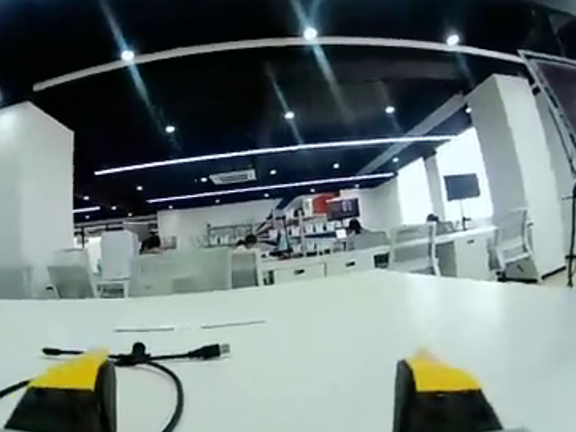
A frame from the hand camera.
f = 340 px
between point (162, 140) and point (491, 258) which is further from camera point (162, 140)
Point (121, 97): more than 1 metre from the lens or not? yep
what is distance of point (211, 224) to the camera roughly 5.00 metres
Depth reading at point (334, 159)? roughly 5.23 metres
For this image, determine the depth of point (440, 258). roughly 2.79 metres
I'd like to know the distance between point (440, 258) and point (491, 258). roughly 0.52 metres
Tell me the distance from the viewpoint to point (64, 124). roughly 3.35 metres
